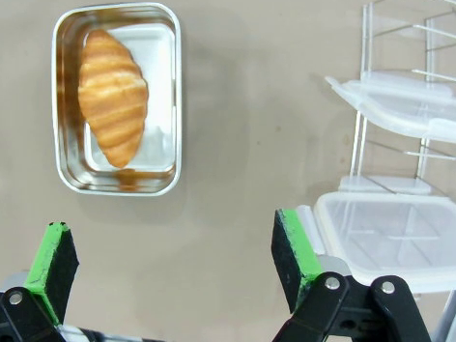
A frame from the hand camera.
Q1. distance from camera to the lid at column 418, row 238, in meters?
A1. ~0.273 m

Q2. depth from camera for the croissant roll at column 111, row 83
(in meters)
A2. ~0.336 m

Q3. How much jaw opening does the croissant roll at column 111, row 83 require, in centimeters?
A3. ~7.0 cm

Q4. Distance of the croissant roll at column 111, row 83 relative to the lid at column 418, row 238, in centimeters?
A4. ~33.5 cm

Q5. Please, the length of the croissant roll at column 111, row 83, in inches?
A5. ~5.3 in

